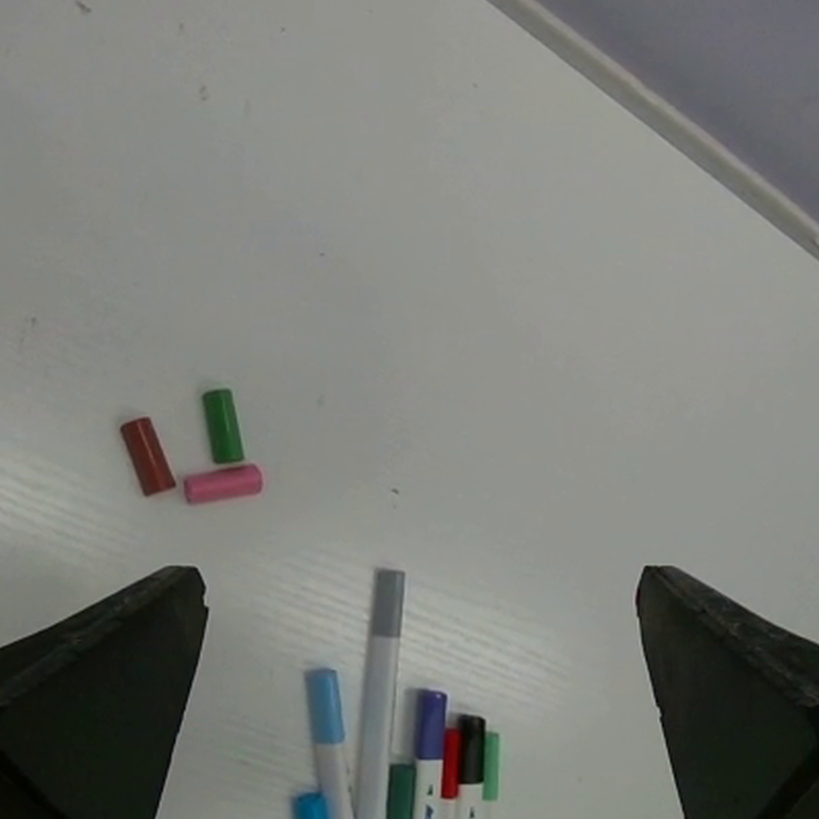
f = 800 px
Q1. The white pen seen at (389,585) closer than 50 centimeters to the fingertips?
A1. yep

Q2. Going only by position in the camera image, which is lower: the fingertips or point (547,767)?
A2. point (547,767)

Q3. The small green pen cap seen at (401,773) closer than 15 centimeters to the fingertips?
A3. nope

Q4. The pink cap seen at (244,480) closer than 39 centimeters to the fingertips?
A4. yep

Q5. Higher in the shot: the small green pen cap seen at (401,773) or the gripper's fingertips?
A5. the gripper's fingertips

